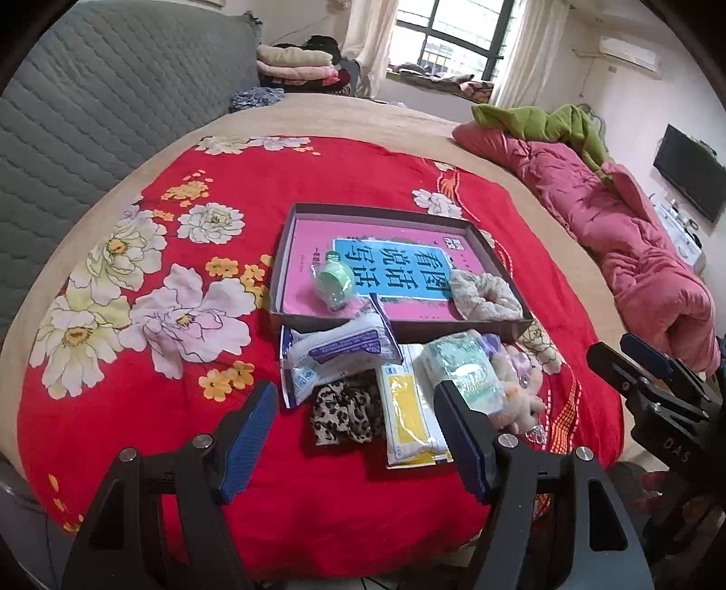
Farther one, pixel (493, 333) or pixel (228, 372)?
pixel (493, 333)
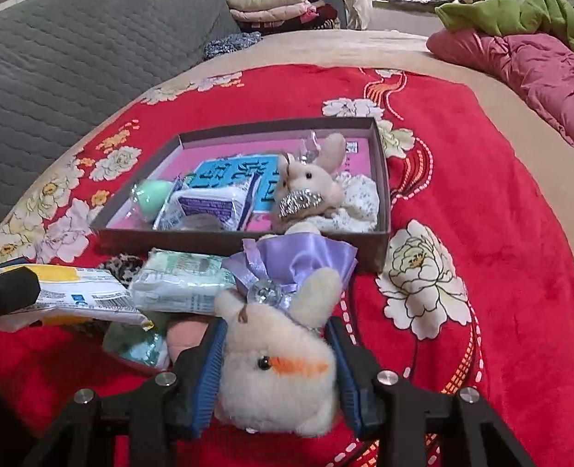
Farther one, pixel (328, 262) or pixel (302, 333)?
pixel (328, 262)
